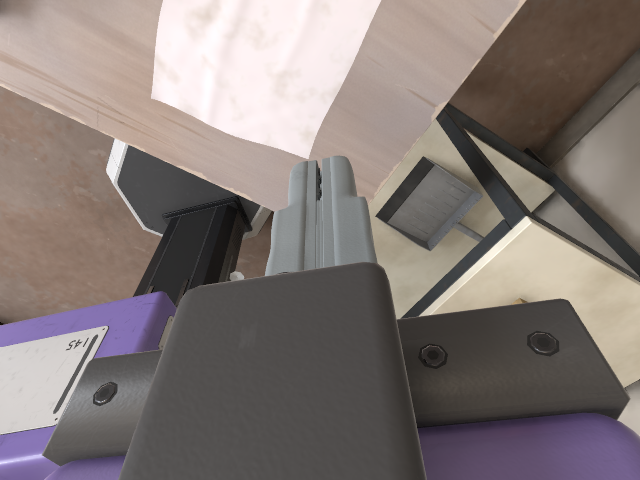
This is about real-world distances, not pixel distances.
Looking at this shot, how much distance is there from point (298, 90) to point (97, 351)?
439 millimetres

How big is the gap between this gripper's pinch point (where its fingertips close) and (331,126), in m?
0.399

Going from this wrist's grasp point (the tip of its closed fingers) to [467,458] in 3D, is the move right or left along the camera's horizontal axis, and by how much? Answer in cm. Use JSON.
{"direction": "right", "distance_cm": 1.8}

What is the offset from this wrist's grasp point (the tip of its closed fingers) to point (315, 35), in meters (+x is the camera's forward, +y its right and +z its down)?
(0.308, -0.008, -0.221)

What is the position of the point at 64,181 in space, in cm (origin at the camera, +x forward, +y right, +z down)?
(141.3, -91.5, -21.0)

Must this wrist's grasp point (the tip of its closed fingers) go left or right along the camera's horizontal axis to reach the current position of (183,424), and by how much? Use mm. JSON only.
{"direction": "left", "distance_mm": 17}

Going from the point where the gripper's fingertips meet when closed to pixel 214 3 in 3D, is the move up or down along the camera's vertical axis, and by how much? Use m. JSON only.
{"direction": "up", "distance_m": 0.245}

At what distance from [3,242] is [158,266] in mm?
1026

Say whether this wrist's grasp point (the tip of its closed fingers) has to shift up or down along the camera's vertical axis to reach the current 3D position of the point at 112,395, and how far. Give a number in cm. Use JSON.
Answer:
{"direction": "down", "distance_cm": 4.9}

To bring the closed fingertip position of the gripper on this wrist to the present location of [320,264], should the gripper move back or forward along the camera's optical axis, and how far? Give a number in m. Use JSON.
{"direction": "back", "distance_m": 0.052}

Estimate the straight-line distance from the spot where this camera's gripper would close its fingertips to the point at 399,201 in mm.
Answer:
1103

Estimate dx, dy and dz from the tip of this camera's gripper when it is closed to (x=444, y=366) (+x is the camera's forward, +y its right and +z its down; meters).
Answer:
(-0.092, 0.018, 0.041)

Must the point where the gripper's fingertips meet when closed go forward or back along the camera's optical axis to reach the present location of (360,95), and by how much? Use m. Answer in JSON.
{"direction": "forward", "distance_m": 0.352}

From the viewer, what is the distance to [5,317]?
1838 millimetres

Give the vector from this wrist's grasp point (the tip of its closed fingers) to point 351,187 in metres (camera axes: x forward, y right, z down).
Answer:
(-0.026, 0.008, 0.003)

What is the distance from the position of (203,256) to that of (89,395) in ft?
3.108

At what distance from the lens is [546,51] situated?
1180 millimetres

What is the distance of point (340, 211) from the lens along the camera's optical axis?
0.119m

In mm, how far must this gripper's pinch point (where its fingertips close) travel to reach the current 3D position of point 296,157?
416

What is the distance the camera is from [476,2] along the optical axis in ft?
1.469
